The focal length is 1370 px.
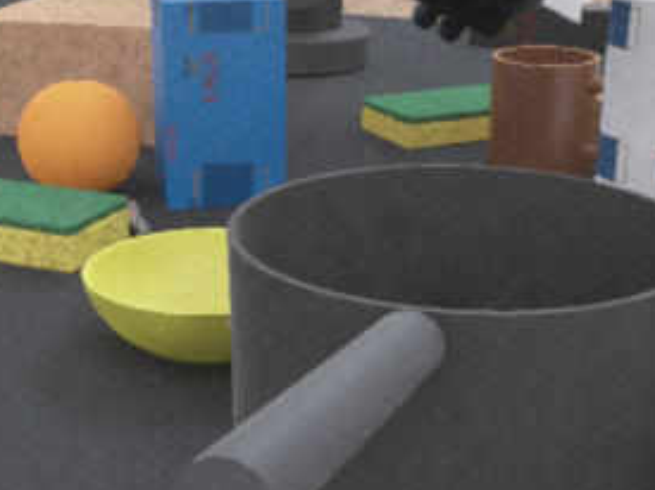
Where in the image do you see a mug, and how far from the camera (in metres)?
[544,110], 0.876 metres

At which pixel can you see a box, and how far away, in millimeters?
(217, 91), 812 millimeters

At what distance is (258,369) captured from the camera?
0.467 meters

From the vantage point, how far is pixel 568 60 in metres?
0.925

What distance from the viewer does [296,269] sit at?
1.829 feet

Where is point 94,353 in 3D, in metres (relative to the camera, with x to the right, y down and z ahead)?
(-0.107, 0.050, 0.621)

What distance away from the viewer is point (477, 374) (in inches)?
16.64

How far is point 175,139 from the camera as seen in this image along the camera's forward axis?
0.815 m

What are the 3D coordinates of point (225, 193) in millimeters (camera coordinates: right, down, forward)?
(-62, -31, 833)

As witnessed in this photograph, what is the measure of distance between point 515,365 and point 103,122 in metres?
0.456

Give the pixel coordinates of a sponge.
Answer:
(429, 117)

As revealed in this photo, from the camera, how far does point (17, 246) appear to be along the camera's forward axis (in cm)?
72.6

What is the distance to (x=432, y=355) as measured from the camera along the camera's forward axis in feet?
1.320

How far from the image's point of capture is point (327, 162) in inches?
36.85
